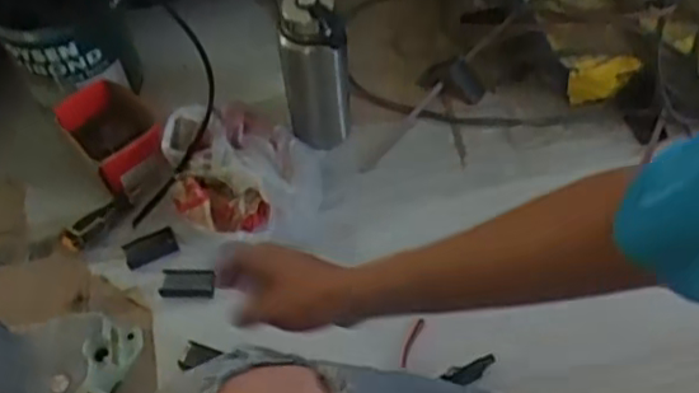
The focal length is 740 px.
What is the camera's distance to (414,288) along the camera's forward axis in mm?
561

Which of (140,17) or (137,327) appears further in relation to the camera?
(140,17)

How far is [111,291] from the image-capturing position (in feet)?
3.165

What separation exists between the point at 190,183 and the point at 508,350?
43.9cm

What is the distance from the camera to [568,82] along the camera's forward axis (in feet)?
3.646

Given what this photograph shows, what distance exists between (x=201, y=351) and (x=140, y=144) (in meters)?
0.288

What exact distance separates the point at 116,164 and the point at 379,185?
35.8 cm

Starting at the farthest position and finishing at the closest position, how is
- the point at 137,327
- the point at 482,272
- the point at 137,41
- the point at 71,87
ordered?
the point at 137,41, the point at 71,87, the point at 137,327, the point at 482,272

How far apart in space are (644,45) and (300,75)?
522 mm

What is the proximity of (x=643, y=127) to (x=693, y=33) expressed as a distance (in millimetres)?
156

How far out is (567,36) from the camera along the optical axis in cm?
111.0

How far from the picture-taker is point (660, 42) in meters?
1.103

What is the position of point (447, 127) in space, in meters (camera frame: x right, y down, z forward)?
(0.145, -0.102, 1.095)

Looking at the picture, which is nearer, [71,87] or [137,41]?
[71,87]

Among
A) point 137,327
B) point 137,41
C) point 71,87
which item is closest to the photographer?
point 137,327

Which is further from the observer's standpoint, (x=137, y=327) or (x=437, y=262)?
(x=137, y=327)

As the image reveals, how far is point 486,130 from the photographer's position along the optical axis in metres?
1.112

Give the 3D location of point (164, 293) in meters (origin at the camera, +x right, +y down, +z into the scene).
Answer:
(-0.238, 0.124, 0.943)

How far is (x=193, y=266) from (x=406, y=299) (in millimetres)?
461

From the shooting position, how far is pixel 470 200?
1.052 metres

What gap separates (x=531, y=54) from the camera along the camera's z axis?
112.0cm

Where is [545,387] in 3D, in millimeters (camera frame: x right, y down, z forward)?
(233, 226, 890)

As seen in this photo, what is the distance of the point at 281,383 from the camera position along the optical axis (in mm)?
405
